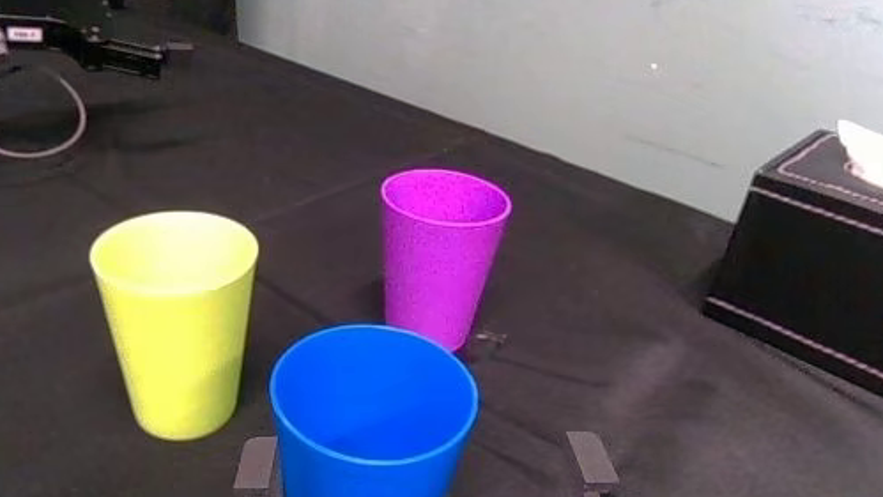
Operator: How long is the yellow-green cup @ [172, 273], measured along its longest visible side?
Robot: 9.5 cm
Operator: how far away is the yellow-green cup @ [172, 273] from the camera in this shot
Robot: 30.3 cm
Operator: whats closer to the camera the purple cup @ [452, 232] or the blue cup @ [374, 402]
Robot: the blue cup
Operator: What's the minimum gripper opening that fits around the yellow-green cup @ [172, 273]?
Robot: 5.2 cm
